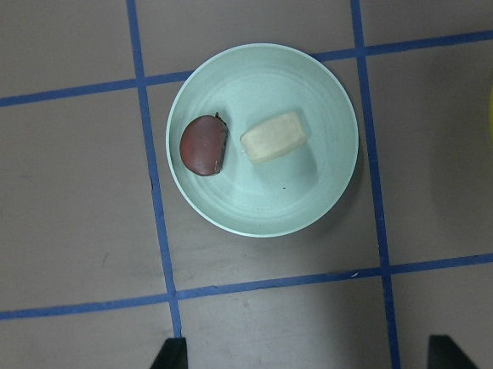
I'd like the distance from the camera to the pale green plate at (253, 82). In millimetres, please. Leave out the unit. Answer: 425
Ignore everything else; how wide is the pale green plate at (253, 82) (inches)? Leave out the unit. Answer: 7.9
